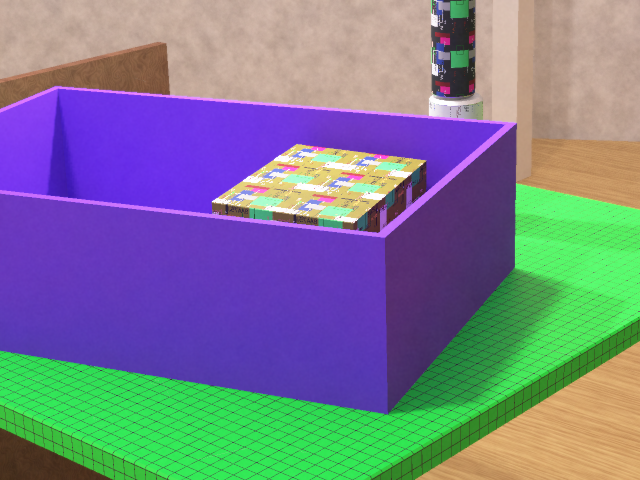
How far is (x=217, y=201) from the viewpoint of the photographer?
1.536 meters

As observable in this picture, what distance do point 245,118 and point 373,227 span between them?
299mm

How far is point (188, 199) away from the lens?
1824 millimetres

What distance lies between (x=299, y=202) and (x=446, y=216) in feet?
0.566

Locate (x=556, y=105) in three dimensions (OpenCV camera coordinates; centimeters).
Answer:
(80.2, -45.6, 501.6)

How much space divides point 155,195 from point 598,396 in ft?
5.207

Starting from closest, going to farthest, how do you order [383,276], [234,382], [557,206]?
[383,276]
[234,382]
[557,206]

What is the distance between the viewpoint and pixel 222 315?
1381 mm

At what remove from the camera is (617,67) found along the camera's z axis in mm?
4927

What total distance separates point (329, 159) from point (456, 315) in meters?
0.264

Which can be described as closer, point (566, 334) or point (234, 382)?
point (234, 382)

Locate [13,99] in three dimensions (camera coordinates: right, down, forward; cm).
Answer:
(-45.4, -20.8, 219.1)

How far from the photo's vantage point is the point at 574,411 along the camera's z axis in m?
3.093

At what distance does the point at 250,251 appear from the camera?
134.6cm

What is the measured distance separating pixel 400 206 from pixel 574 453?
1.460 metres

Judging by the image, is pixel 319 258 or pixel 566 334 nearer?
pixel 319 258

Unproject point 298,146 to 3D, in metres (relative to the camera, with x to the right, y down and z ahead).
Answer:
(-0.025, -0.108, 1.707)

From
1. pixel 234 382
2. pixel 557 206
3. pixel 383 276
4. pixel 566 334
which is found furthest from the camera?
pixel 557 206

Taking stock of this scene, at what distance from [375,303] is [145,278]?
23.5cm

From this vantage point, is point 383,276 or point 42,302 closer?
point 383,276

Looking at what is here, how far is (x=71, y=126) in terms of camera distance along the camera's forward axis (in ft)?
6.102

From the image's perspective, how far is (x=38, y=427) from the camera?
1360 mm

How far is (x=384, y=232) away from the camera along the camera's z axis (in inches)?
51.13
